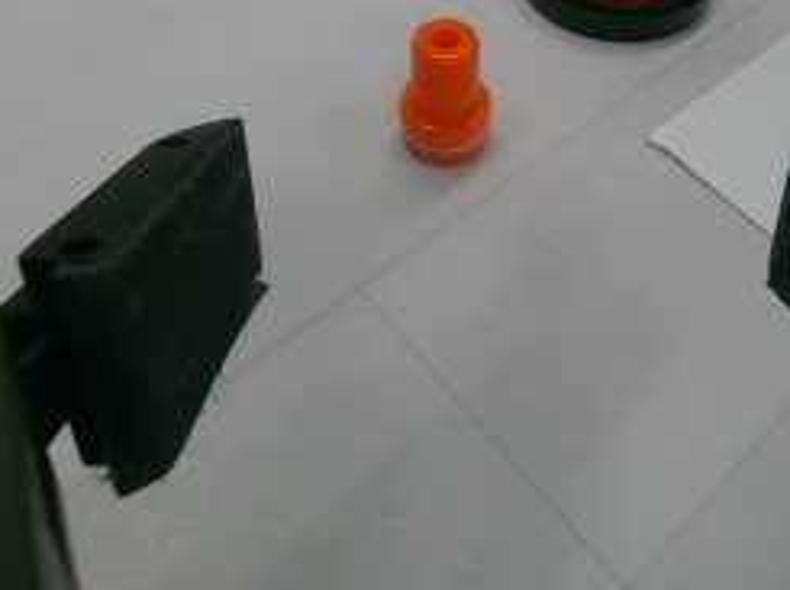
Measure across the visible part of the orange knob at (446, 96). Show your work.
Actual size ≈ 3.9 cm
Edge pixels: (446, 20), (446, 166)
Size in the image = 166 − 20 = 146 px
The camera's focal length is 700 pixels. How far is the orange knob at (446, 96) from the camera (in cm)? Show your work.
Distance from the camera = focal length × actual size ÷ size in the image = 700 × 3.9 ÷ 146 = 18.7 cm
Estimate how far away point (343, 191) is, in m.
0.19
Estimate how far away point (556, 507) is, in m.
0.15
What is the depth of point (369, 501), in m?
0.15
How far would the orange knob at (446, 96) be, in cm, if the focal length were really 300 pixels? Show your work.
Distance from the camera = focal length × actual size ÷ size in the image = 300 × 3.9 ÷ 146 = 8.0 cm
